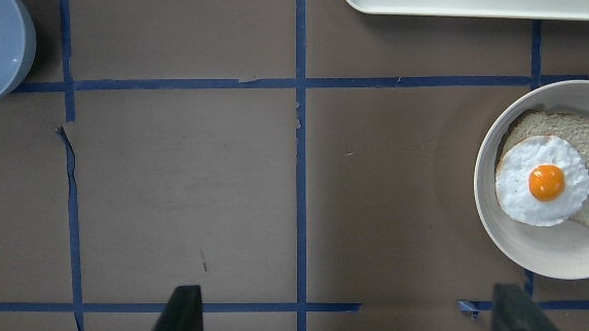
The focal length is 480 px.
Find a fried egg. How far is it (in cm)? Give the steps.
Position in the image: (542, 175)
Edge pixels: (543, 136), (543, 225)
Apparent size = 225 - 136 = 89 px
Physical size ≈ 9.0 cm
Depth = focal length · physical size / apparent size = 480 · 9.0 / 89 = 48.5 cm
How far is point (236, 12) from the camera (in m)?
0.49
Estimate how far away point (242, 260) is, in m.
0.51
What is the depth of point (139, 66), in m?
0.50
